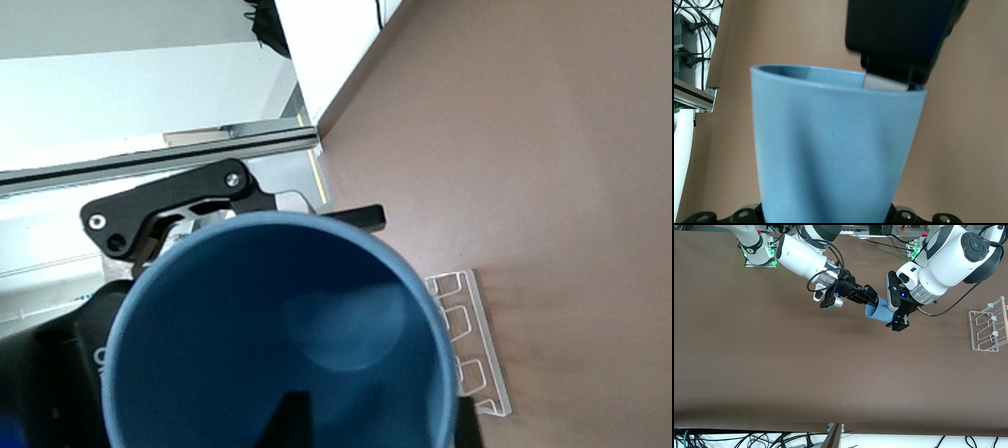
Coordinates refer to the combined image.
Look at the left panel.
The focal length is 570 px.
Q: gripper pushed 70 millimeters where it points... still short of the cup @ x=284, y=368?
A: No
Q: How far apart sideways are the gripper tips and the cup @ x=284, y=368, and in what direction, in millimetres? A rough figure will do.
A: Left by 35 millimeters
